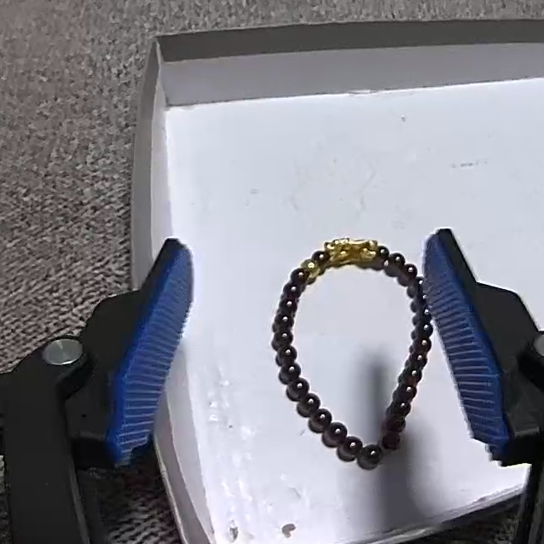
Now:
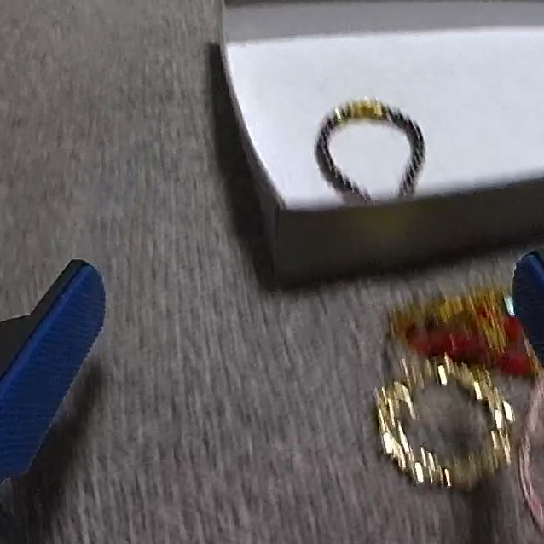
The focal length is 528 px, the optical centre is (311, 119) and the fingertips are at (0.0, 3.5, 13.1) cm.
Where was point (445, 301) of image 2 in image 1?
out of view
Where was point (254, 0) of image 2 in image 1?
[203, 49]
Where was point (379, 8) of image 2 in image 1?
[374, 56]
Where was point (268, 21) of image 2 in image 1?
[222, 77]
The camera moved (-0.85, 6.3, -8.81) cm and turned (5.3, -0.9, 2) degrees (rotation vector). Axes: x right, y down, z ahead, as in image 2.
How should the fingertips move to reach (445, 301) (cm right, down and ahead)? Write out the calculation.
In image 1: out of view, so can't triangulate
Depth ≈ 15.7 cm
Right of the camera ≈ 4.3 cm
Down from the camera ≈ 5.8 cm
Offset = (right, down, depth) - fingertips = (4.3, 5.8, 15.7) - (0.0, 3.5, 13.1) = (4.3, 2.3, 2.6) cm
Would closing now pinch that exact spot? no
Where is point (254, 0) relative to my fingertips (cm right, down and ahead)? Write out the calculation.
In image 1: (203, 49)
Lens distortion: small
Corrected for the turn = (203, 49) rotated by (-5.3, 0.9, -2) degrees = (211, 102)
Parallax in y = 102 - 0 = 102 px
Pixels from centre = 102 - 119 = -17 px
Depth = (focal length × move down - pixels from centre × move ahead) / parallax = (528 × 6.3 - (-17) × (-8.81)) / 102 = (3326.4 - 149.77) / 102 = 3176.63 / 102 = 31.1 cm
Right of the camera ≈ -3.4 cm
Down from the camera ≈ -7.2 cm
Offset = (right, down, depth) - fingertips = (-3.4, -7.2, 31.1) - (0.0, 3.5, 13.1) = (-3.4, -10.7, 18.0) cm
Would closing now pinch that exact spot? no
